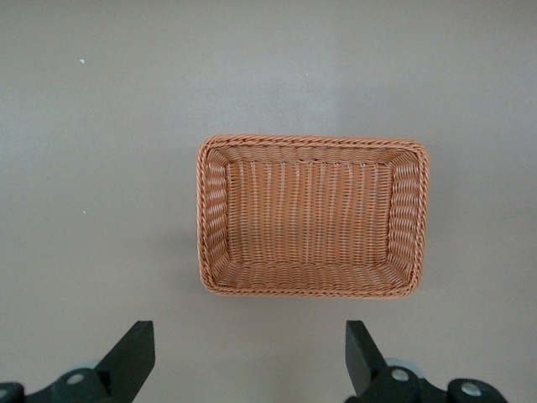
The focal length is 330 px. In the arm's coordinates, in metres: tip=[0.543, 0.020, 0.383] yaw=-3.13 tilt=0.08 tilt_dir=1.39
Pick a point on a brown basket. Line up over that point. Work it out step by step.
Brown basket: pixel (310, 216)
Spot straight below the gripper: (268, 204)
Error right in the picture ≈ 0.070 m
Error up in the picture ≈ -0.020 m
Picture right, in the arm's axes = (cos(yaw), sin(yaw)) = (cos(-3.13), sin(-3.13)) = (-1.000, -0.012)
Picture up, in the arm's axes = (-sin(yaw), cos(yaw)) = (0.012, -1.000)
Move = error right × picture right + error up × picture up = 0.070 × (-1.000, -0.012) + (-0.020) × (0.012, -1.000) = (-0.070, 0.019) m
New position = tip + move = (0.543, 0.020) + (-0.070, 0.019) = (0.473, 0.039) m
Distance to move = √((-0.070)² + 0.019²) = 0.073 m
Already lined up (within 0.02 m)? 0.073 ≥ 0.02, so no
